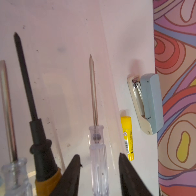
lateral correction for the yellow glue stick @ (128, 137) - 2.9 inches to the right
lateral move to align with the black-orange screwdriver @ (42, 149) - 1.6 inches to the left
the grey-blue stapler @ (148, 103) left-right relation to gripper - right
gripper line to the black-orange screwdriver @ (42, 149), vertical (wrist cam) - 0.7 inches up
